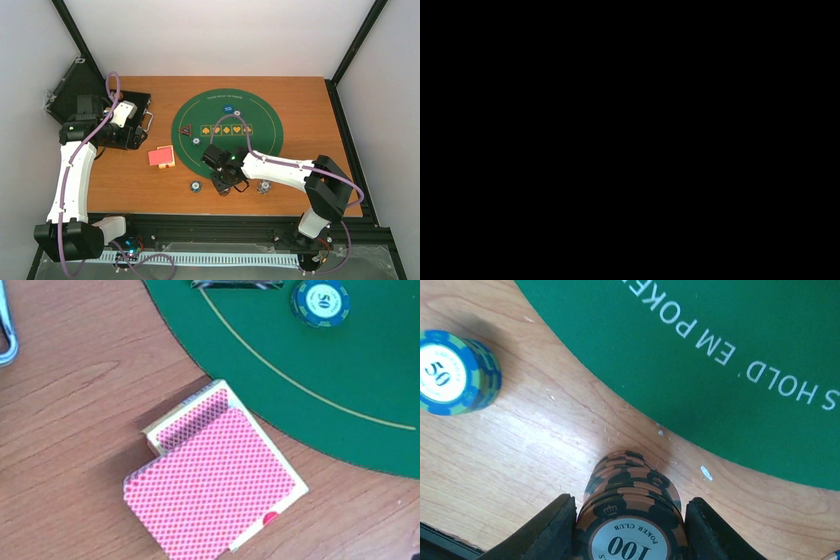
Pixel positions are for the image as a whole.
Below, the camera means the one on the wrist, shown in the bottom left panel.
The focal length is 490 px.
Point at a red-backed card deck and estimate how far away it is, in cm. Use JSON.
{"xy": [213, 487], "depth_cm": 29.7}
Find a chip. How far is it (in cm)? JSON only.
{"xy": [320, 301], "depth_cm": 35.6}
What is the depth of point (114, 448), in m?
0.330
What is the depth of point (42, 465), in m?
0.323
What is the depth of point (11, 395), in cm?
33.3
